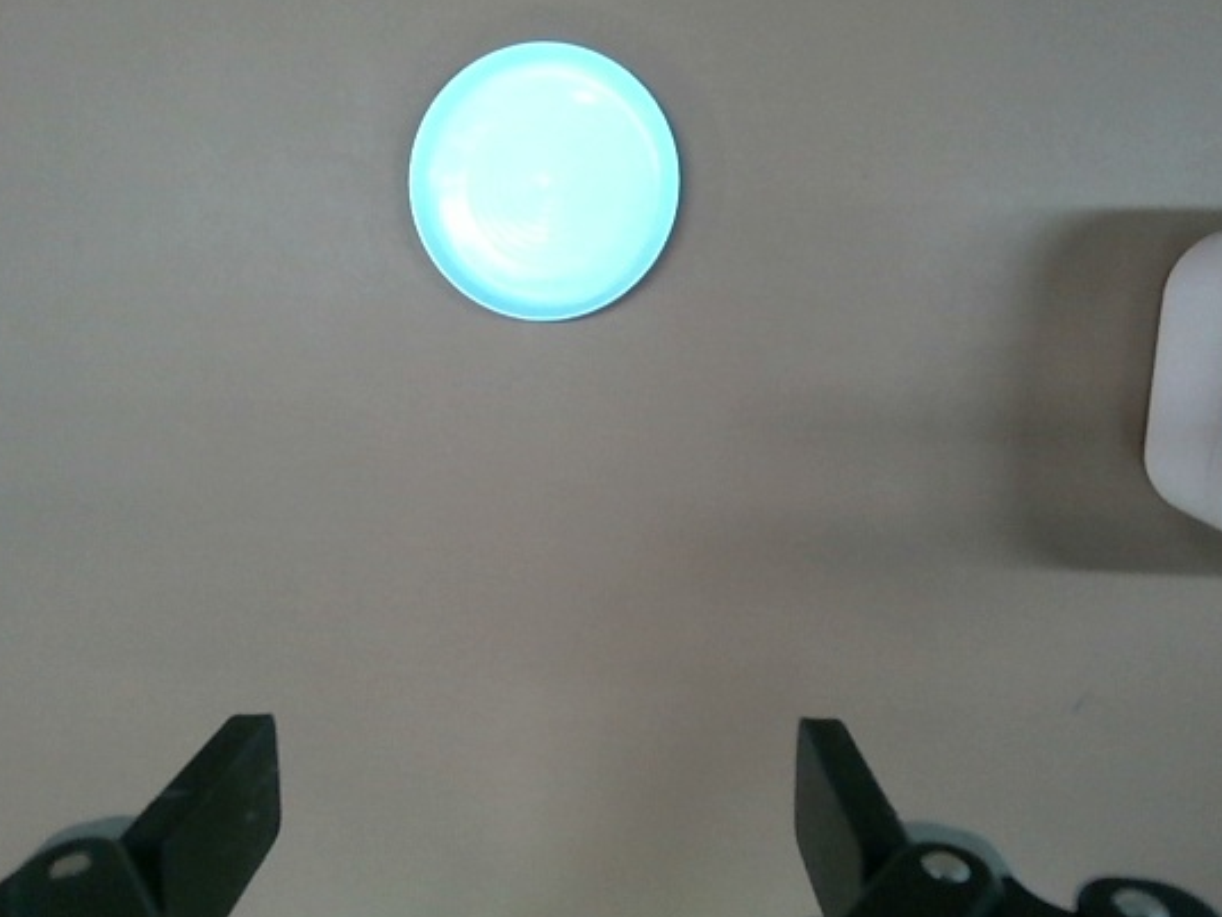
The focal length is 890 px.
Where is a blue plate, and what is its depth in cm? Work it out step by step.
Position in the image: (547, 167)
Edge pixels: (545, 42), (545, 319)
Size in pixels = 319 − 42 = 277 px
True size ≈ 18.6 cm
Depth = focal length × true size / size in pixels = 890 × 18.6 / 277 = 59.8 cm
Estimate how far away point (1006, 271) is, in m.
0.61
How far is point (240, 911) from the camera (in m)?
0.72
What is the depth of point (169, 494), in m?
0.67
